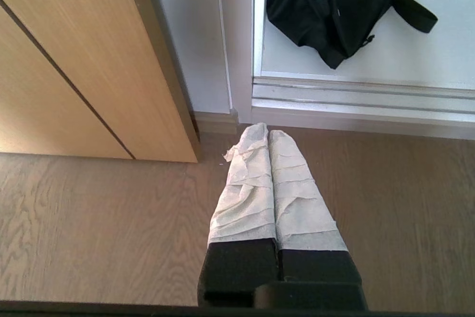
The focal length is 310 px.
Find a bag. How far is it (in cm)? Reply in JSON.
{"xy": [327, 6], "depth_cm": 70.7}
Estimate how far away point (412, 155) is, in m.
0.742
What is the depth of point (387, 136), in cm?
76.5
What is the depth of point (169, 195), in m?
0.717
